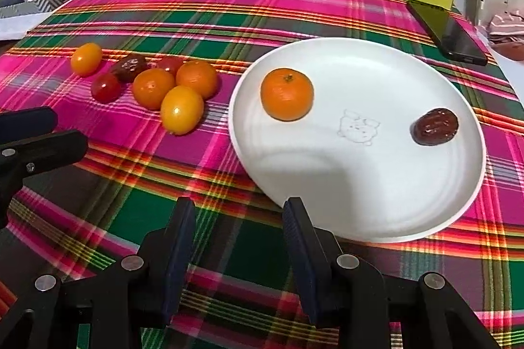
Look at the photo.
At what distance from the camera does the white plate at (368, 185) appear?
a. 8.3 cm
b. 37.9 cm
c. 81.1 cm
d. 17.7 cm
d
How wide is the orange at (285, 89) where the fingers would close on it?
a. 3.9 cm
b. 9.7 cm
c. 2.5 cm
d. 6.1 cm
a
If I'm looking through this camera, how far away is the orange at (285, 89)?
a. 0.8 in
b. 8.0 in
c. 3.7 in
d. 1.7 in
b
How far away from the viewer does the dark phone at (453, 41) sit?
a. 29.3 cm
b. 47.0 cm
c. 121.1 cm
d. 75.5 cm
a
